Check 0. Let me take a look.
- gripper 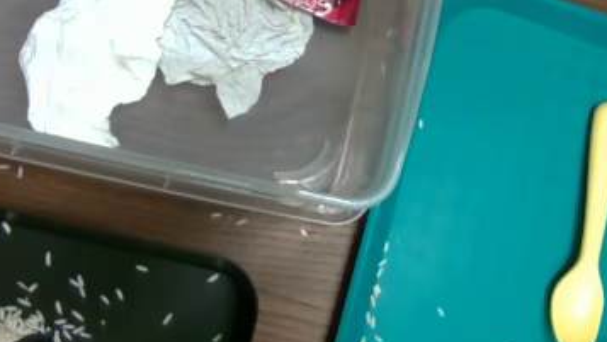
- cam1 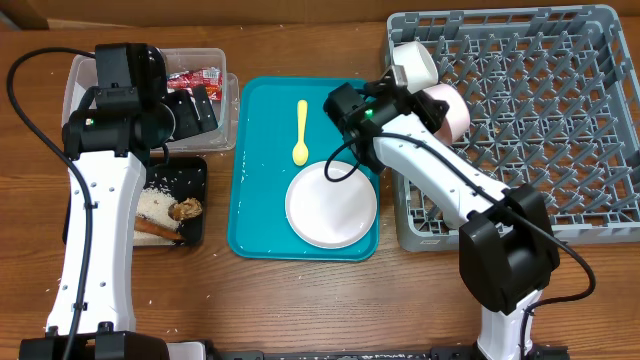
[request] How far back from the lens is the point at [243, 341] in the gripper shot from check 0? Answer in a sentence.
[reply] The distance from the camera to the point at [243, 341] in the gripper shot from check 0 is 311 mm.
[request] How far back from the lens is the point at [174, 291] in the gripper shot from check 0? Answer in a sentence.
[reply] The distance between the lens and the point at [174, 291] in the gripper shot from check 0 is 312 mm.
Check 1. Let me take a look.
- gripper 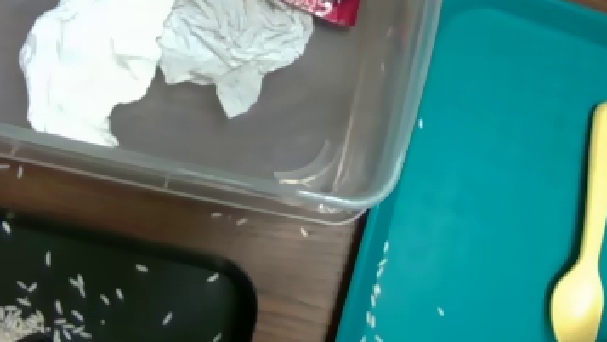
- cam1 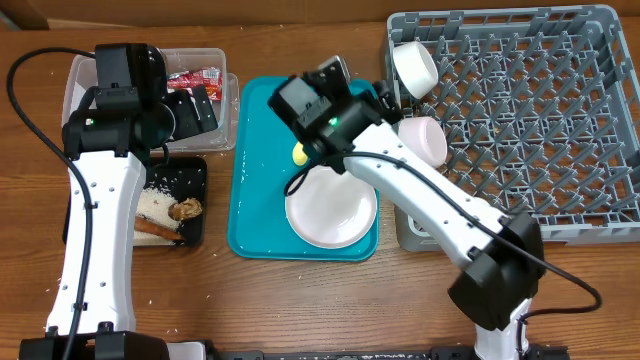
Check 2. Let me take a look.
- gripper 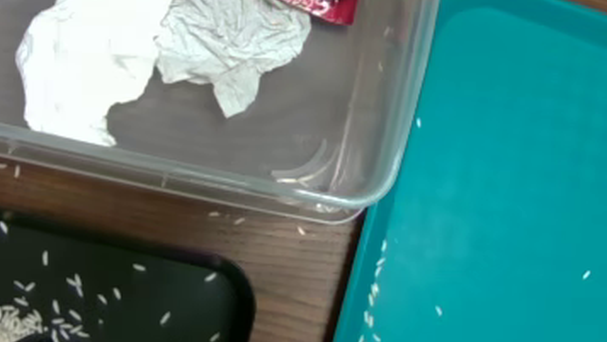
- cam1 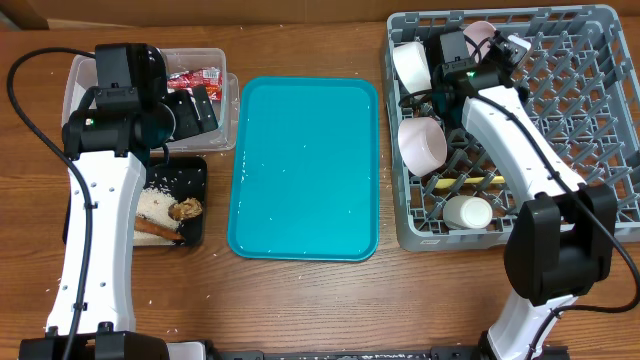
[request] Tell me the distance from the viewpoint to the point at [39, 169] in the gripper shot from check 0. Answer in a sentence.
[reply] The camera sees the point at [39, 169] in the gripper shot from check 0 at a depth of 316 mm.
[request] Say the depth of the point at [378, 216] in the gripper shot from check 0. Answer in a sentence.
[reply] From where the picture was taken, the point at [378, 216] in the gripper shot from check 0 is about 322 mm away.
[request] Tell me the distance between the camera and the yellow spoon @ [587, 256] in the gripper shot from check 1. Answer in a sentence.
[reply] From the lens, the yellow spoon @ [587, 256] in the gripper shot from check 1 is about 326 mm away.
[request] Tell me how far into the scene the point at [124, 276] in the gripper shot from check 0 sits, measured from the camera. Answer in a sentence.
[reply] The point at [124, 276] in the gripper shot from check 0 lies at roughly 310 mm from the camera.
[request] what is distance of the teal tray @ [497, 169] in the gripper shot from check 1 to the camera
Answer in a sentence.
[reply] The depth of the teal tray @ [497, 169] in the gripper shot from check 1 is 340 mm.
